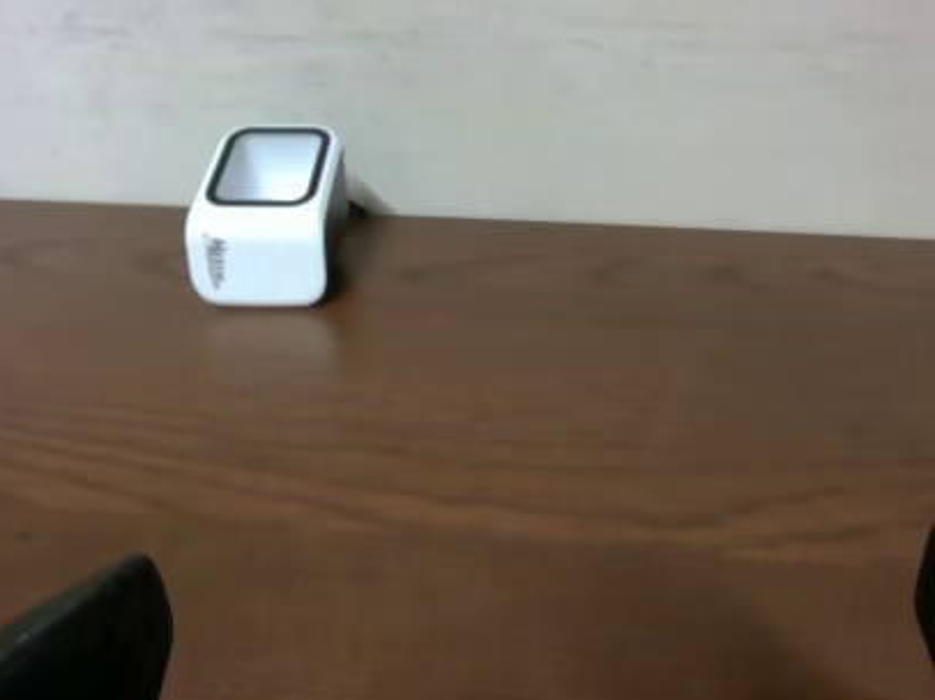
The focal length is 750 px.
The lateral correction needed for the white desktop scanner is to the left.
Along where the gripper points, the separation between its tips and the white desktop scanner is 38.1 cm.
